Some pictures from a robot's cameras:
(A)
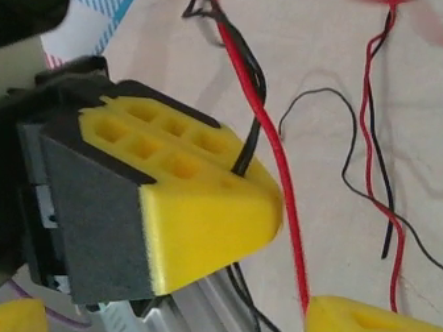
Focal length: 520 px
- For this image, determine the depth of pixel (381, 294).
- 326 mm
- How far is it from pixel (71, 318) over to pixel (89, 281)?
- 441 mm
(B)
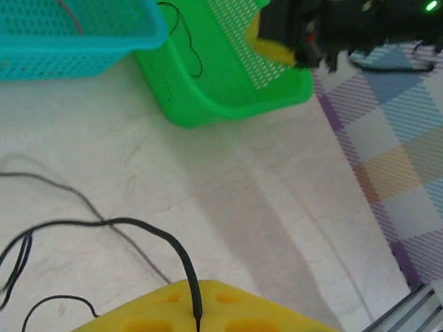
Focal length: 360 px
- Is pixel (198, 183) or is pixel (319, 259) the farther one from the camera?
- pixel (319, 259)
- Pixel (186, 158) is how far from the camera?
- 470 mm
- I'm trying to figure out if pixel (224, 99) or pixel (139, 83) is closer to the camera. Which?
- pixel (139, 83)
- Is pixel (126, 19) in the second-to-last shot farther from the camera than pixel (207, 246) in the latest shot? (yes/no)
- yes
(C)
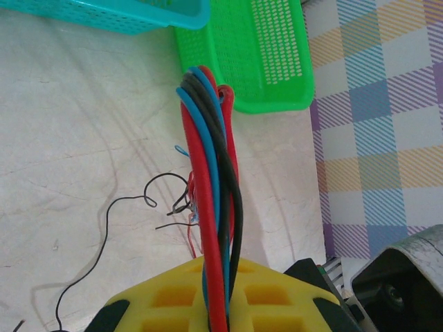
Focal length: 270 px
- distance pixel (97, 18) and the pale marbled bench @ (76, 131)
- 121 mm
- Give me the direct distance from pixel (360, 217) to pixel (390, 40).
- 433 mm
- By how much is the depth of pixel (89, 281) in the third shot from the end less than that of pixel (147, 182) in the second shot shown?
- 261 mm
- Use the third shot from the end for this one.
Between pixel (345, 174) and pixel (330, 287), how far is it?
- 76 mm
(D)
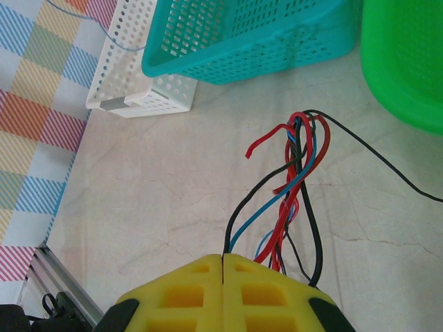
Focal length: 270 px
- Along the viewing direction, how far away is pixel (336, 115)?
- 274 mm
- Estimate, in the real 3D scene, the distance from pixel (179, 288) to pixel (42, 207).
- 761 mm
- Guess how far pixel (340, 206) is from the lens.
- 250 mm
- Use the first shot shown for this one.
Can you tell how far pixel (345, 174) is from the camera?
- 367 mm
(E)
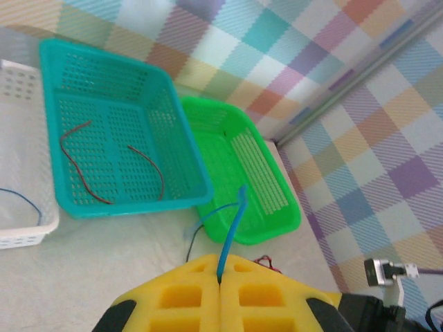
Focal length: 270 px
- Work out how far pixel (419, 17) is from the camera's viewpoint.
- 716 mm
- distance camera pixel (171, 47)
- 597 mm
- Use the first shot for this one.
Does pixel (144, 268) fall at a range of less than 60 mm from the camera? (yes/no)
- no
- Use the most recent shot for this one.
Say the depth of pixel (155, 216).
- 534 mm
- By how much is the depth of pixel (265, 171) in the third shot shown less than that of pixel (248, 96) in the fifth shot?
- 274 mm
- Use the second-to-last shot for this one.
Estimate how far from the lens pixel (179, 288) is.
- 72 mm
